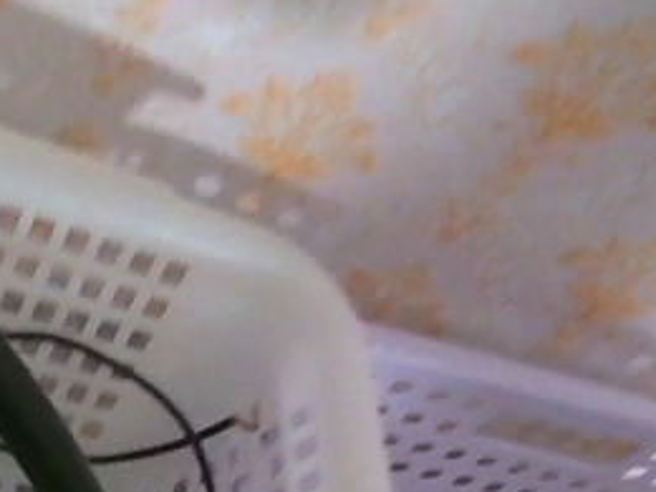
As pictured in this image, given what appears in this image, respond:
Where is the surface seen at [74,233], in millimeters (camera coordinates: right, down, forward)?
(-73, -4, 278)

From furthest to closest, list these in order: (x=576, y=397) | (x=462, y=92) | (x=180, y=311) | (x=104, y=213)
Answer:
(x=576, y=397), (x=462, y=92), (x=180, y=311), (x=104, y=213)

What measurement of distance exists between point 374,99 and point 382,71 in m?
0.012

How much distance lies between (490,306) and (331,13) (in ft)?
0.489

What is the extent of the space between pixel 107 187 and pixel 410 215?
0.460 feet

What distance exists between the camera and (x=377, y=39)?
331mm

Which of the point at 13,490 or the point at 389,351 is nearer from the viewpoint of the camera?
the point at 13,490

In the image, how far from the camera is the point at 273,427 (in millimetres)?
286

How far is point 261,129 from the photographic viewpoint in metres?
0.355

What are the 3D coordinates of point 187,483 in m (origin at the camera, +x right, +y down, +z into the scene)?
(-0.044, 0.074, 0.306)

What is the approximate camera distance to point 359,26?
1.076 feet

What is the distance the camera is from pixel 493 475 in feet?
1.301

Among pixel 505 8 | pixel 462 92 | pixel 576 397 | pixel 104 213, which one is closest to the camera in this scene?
pixel 104 213

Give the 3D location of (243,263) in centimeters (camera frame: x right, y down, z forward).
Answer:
(-2.5, 0.5, 29.2)

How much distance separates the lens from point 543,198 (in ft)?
1.238

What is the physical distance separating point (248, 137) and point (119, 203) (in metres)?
0.089

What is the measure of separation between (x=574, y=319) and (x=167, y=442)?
18.6cm

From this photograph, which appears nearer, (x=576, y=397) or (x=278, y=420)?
(x=278, y=420)

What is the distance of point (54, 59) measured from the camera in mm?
334

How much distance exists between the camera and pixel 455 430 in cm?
37.1

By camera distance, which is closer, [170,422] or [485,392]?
[170,422]

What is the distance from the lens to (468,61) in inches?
13.30

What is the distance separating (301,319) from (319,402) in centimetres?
2.6
